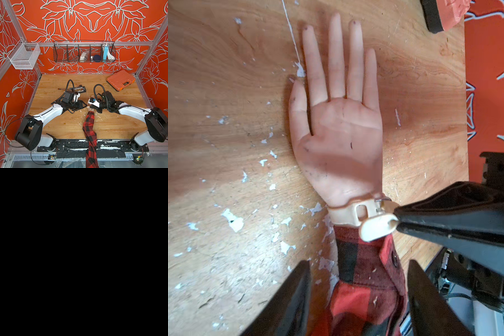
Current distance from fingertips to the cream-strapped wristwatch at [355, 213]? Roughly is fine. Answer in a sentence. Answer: Distance from the claw tips to the cream-strapped wristwatch at [355, 213] is estimated at 7 cm.
